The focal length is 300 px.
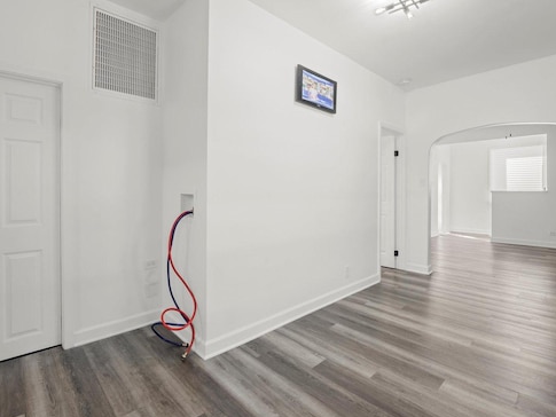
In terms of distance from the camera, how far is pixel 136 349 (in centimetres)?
247

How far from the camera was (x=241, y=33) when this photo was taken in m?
2.53

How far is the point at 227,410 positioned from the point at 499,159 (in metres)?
10.3

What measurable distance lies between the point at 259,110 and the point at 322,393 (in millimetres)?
2274

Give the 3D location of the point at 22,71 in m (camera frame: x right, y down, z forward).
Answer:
(-1.95, -1.04, 2.15)

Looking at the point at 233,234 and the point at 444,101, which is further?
the point at 444,101

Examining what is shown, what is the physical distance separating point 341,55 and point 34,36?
3099 millimetres

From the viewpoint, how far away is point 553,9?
2785 mm

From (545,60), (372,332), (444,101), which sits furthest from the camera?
(444,101)

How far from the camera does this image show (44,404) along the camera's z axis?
5.91ft

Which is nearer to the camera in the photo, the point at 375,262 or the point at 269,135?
the point at 269,135

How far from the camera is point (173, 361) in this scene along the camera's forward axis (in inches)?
91.0

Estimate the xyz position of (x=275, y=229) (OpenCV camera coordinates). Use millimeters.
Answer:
(-28, 200, 2889)

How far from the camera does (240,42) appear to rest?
252cm

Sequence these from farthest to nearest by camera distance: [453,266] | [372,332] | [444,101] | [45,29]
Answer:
1. [453,266]
2. [444,101]
3. [372,332]
4. [45,29]

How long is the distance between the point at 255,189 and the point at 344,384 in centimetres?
164

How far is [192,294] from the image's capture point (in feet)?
8.03

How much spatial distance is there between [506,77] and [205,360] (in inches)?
198

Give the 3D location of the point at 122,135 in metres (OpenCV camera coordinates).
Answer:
(-1.45, -0.68, 2.68)

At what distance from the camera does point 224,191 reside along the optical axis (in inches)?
96.2

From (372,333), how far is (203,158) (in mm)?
2213

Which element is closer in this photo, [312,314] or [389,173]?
[312,314]

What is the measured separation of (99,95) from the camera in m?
2.53
